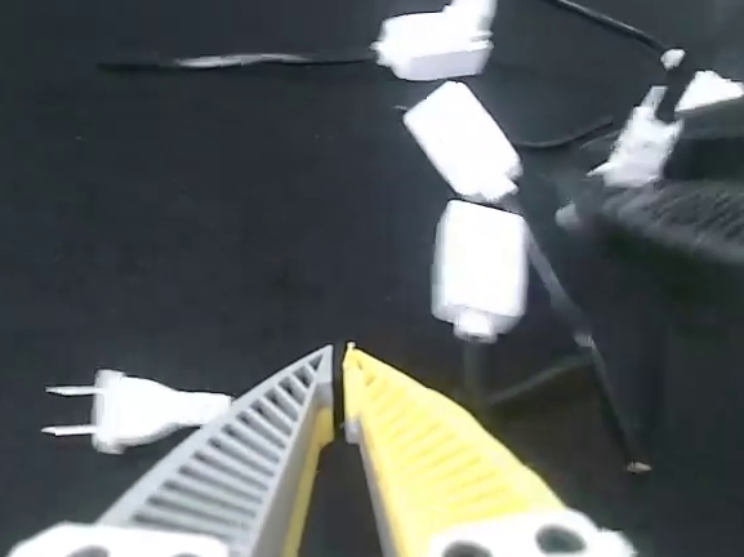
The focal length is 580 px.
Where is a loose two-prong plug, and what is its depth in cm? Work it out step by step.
Location: (129, 411)
Opposite edges: (127, 447), (142, 378)
Apparent span = √((142 - 127)² + (447 - 378)²) = 71 px
Real span ≈ 2.1 cm
Depth = focal length × real span / apparent span = 580 × 2.1 / 71 = 17.2 cm
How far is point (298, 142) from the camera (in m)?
0.269
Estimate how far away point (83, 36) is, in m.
0.278
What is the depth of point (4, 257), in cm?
21.6
